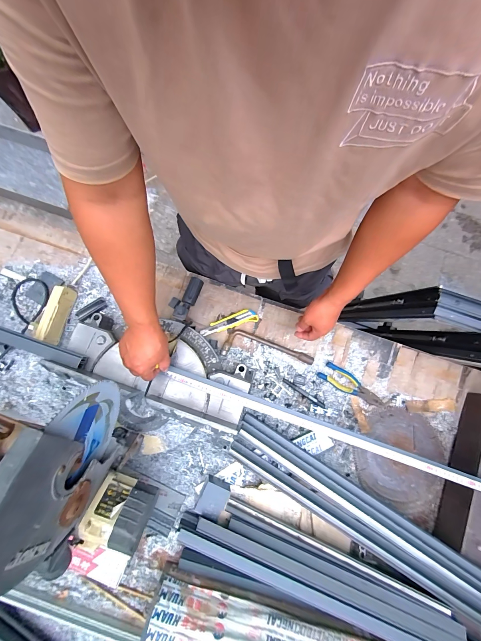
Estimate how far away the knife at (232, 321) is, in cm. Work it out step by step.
Edge pixels: (199, 331), (257, 314)
Real span across the line of sight ≈ 17.3 cm
Span in pixels = √((257 − 199)² + (331 − 314)²) = 60 px
Focal length ≈ 260 px
Depth = focal length × real span / span in pixels = 260 × 17.3 / 60 = 75.0 cm
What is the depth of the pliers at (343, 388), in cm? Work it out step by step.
Edge pixels: (325, 366), (382, 402)
Real span across the line of sight ≈ 18.9 cm
Span in pixels = √((382 − 325)² + (402 − 366)²) = 67 px
Depth = focal length × real span / span in pixels = 260 × 18.9 / 67 = 73.3 cm
